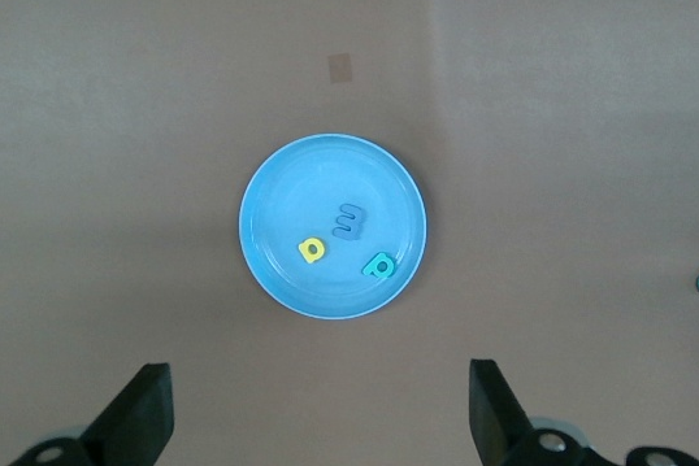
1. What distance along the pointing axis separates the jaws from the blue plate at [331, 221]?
0.384 m ahead.
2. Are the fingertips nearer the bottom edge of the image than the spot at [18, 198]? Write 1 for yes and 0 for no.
1.
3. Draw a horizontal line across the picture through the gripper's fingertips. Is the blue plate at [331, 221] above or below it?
The blue plate at [331, 221] appears above the gripper's fingertips in the picture.
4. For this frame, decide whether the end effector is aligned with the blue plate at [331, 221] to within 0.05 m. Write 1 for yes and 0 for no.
1
